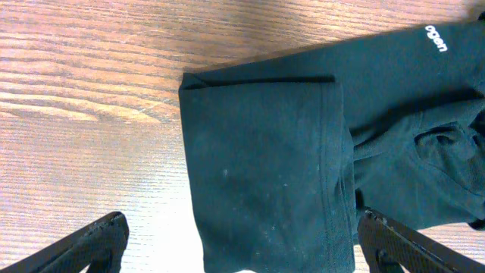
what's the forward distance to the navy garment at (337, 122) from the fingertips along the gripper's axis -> 6.0 inches
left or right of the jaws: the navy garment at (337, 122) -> Right
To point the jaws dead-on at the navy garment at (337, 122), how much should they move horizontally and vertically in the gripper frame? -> 3.6 inches to the right, then 0.8 inches down
